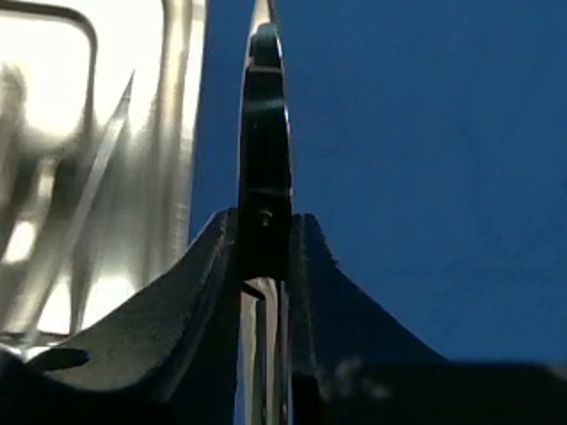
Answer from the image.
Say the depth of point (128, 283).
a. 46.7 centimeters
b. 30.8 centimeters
b
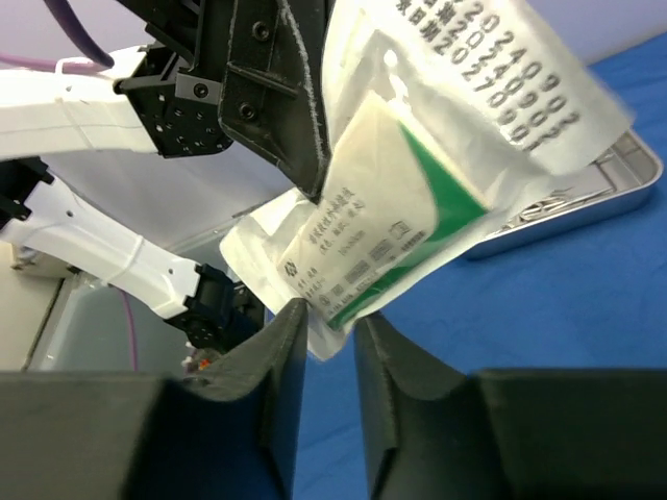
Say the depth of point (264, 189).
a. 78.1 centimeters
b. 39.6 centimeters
a
